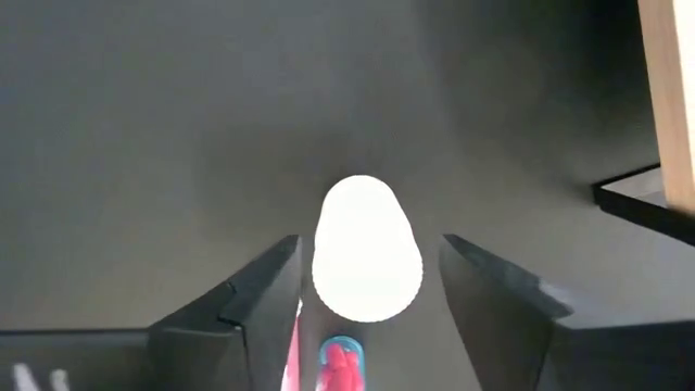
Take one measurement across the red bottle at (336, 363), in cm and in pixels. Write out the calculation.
Physical size ≈ 2.1 cm
Edge pixels: (319, 363), (364, 363)
Size in the image = 364 - 319 = 45 px
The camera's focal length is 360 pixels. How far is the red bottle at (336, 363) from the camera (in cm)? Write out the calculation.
Distance from the camera = focal length × physical size / size in the image = 360 × 2.1 / 45 = 16.8 cm
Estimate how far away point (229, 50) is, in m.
0.147
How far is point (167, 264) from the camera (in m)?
0.170
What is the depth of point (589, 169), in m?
0.156
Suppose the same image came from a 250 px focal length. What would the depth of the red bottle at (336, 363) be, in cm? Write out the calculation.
Distance from the camera = focal length × physical size / size in the image = 250 × 2.1 / 45 = 11.7 cm
